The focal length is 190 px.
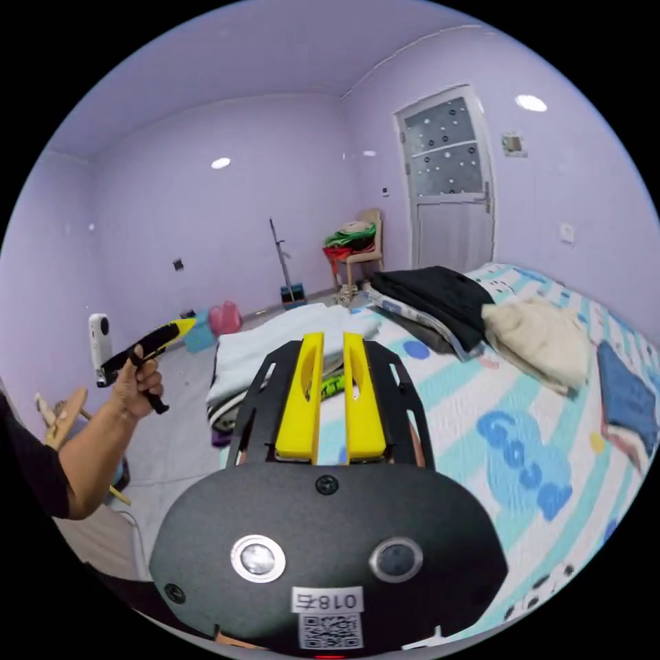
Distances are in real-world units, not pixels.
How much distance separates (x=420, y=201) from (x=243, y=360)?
192.2 centimetres

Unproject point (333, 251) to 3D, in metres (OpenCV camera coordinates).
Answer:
(0.022, -0.948, 2.050)

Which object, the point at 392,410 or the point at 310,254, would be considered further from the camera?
the point at 310,254

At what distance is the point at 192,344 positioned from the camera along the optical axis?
183.9 centimetres

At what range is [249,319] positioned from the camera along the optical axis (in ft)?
7.281

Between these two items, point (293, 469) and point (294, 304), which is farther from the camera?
point (294, 304)

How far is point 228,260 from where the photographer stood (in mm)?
1866

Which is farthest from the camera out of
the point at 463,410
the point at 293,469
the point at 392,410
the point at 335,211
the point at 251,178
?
the point at 335,211

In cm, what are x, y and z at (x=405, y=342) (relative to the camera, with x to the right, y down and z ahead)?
(18.2, 1.4, 45.7)

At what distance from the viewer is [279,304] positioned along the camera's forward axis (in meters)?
2.304

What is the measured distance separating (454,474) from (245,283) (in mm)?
2323

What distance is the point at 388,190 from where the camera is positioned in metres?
1.654

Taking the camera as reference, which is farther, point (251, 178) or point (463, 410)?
point (251, 178)

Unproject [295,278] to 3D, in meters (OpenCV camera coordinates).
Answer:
(-0.428, -0.696, 2.240)

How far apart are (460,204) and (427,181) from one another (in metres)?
0.400

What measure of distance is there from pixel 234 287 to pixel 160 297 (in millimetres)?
934

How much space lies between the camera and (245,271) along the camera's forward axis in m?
1.988

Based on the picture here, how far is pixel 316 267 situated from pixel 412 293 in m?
1.980

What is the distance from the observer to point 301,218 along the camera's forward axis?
1.950 metres

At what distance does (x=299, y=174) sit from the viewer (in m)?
1.719

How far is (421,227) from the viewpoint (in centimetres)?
153.9

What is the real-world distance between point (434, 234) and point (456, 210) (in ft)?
1.086

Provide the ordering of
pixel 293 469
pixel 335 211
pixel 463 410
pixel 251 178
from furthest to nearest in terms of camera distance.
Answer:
pixel 335 211 → pixel 251 178 → pixel 463 410 → pixel 293 469
